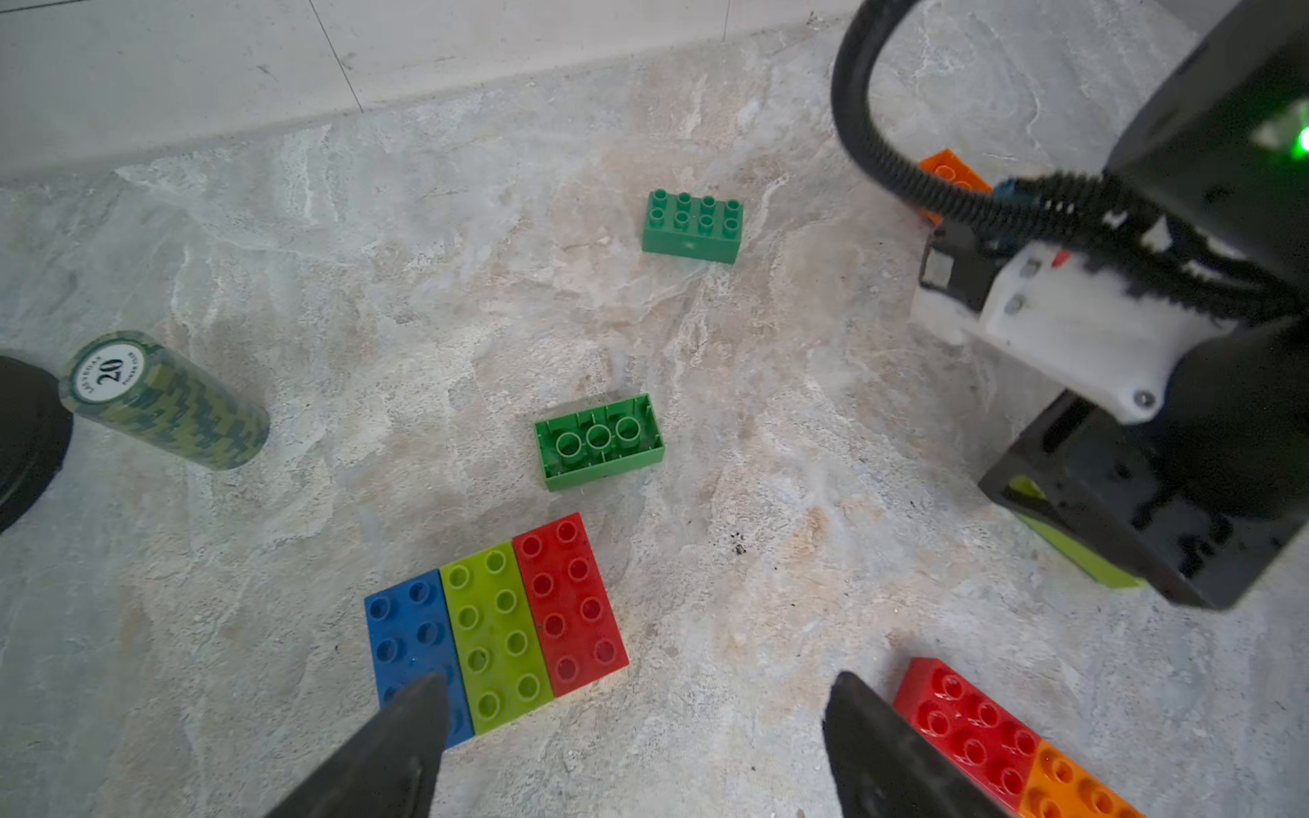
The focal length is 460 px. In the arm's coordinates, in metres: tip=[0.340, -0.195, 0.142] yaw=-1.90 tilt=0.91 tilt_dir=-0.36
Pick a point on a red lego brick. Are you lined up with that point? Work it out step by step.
Red lego brick: pixel (579, 634)
Spot straight below the gripper: (627, 672)
Gap right in the picture ≈ -0.019 m
Gap up in the picture ≈ 0.013 m
Picture right, in the arm's axes = (cos(yaw), sin(yaw)) = (cos(-1.90), sin(-1.90)) = (-0.323, -0.946)
Picture up, in the arm's axes = (-sin(yaw), cos(yaw)) = (0.946, -0.323)
Move = gap right × picture right + gap up × picture up = -0.019 × (-0.323, -0.946) + 0.013 × (0.946, -0.323) = (0.018, 0.014) m
Goal = tip + move = (0.340, -0.195) + (0.018, 0.014) = (0.358, -0.181) m
Length of the move = √(0.018² + 0.014²) = 0.023 m
Lined up (within 0.02 m)? 0.023 ≥ 0.02, so no
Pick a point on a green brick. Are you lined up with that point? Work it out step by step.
Green brick: pixel (602, 441)
Spot straight below the gripper: (627, 672)
Gap right in the picture ≈ -0.014 m
Gap up in the picture ≈ 0.104 m
Picture right, in the arm's axes = (cos(yaw), sin(yaw)) = (cos(-1.90), sin(-1.90)) = (-0.323, -0.946)
Picture up, in the arm's axes = (-sin(yaw), cos(yaw)) = (0.946, -0.323)
Move = gap right × picture right + gap up × picture up = -0.014 × (-0.323, -0.946) + 0.104 × (0.946, -0.323) = (0.103, -0.020) m
Goal = tip + move = (0.340, -0.195) + (0.103, -0.020) = (0.443, -0.215) m
Length of the move = √(0.103² + (-0.020)²) = 0.105 m
Lined up (within 0.02 m)? 0.105 ≥ 0.02, so no
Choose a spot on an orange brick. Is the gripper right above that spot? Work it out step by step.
Orange brick: pixel (1061, 793)
Spot straight below the gripper: (627, 672)
Gap right in the picture ≈ 0.177 m
Gap up in the picture ≈ -0.041 m
Picture right, in the arm's axes = (cos(yaw), sin(yaw)) = (cos(-1.90), sin(-1.90)) = (-0.323, -0.946)
Picture up, in the arm's axes = (-sin(yaw), cos(yaw)) = (0.946, -0.323)
Move = gap right × picture right + gap up × picture up = 0.177 × (-0.323, -0.946) + (-0.041) × (0.946, -0.323) = (-0.096, -0.154) m
Goal = tip + move = (0.340, -0.195) + (-0.096, -0.154) = (0.244, -0.349) m
Length of the move = √((-0.096)² + (-0.154)²) = 0.181 m
Lined up (within 0.02 m)? 0.181 ≥ 0.02, so no
